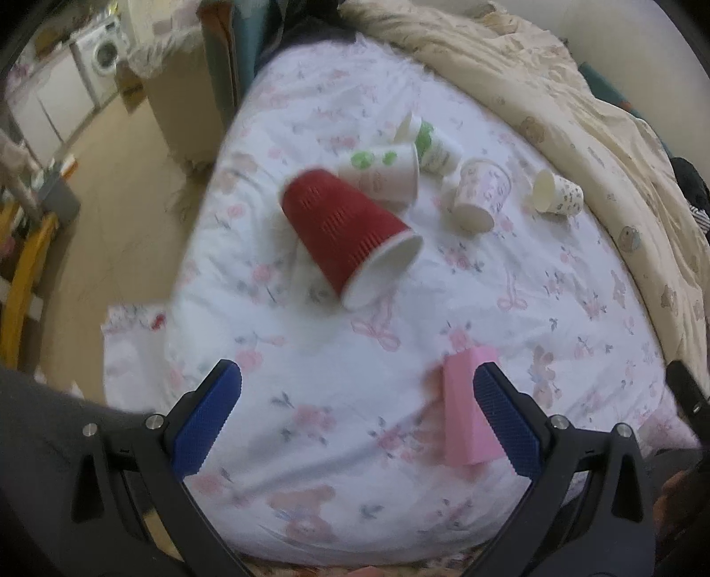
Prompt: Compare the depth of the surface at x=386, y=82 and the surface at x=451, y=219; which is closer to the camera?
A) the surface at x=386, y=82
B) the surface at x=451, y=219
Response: B) the surface at x=451, y=219

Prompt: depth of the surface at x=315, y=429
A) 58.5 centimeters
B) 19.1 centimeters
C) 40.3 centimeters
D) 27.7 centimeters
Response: B) 19.1 centimeters

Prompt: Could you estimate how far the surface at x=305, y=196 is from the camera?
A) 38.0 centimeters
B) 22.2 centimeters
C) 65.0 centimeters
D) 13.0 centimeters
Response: B) 22.2 centimeters

